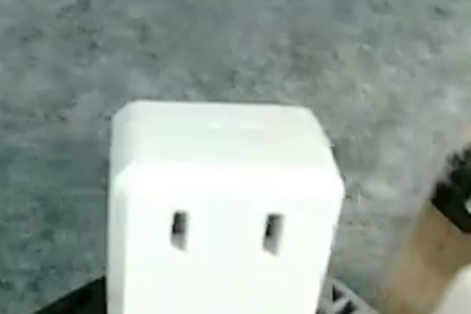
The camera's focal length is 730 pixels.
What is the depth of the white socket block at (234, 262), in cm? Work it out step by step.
Physical size ≈ 3.3 cm
Edges: (109, 259), (327, 265)
Size in pixels = sqrt((327 - 109)^2 + (265 - 259)^2) = 218 px
Depth = focal length * physical size / size in pixels = 730 * 3.3 / 218 = 11.1 cm
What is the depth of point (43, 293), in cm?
16.6
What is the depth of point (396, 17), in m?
0.147
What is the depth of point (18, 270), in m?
0.162
